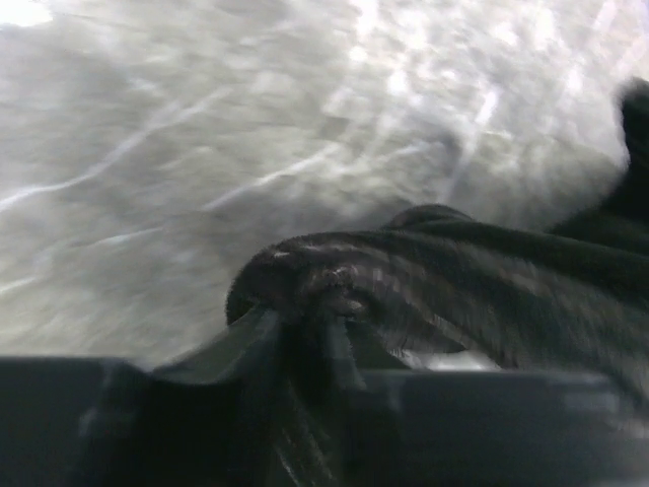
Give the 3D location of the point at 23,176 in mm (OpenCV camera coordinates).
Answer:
(-114, -27, 149)

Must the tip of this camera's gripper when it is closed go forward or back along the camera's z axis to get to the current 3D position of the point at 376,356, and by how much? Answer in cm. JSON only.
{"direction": "back", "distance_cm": 6.7}

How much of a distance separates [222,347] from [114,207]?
0.378 feet

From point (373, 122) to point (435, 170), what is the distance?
0.070m

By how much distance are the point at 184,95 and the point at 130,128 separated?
0.027 meters

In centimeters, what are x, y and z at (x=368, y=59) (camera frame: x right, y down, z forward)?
(2.5, -10.2, 21.6)

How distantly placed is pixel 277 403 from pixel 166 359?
0.129 meters

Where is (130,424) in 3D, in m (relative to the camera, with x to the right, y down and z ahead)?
(-0.017, 0.016, 0.035)

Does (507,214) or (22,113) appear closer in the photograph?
(22,113)

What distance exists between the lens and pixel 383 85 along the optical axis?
0.749ft

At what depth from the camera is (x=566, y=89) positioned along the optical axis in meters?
0.337

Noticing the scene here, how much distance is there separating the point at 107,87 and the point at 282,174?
0.088 meters

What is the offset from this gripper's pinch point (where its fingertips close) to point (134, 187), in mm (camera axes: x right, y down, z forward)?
(-76, -43, 23)

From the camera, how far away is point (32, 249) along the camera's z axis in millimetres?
159

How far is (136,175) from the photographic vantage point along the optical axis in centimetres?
17.1

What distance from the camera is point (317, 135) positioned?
215mm

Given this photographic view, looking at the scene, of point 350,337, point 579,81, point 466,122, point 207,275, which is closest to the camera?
point 350,337

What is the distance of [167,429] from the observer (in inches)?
1.67

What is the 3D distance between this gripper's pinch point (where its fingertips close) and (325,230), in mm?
96

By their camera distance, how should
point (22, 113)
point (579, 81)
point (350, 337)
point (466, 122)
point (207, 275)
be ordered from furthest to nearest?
1. point (579, 81)
2. point (466, 122)
3. point (207, 275)
4. point (22, 113)
5. point (350, 337)

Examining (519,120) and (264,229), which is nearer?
(264,229)

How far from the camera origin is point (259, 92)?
18.9 cm

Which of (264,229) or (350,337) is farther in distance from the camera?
(264,229)

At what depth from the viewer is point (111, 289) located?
0.182 metres

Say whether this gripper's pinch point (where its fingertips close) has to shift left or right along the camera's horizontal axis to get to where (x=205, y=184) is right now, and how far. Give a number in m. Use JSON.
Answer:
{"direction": "left", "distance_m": 0.050}

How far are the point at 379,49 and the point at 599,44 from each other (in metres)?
0.250

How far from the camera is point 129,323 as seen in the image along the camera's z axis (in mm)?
193
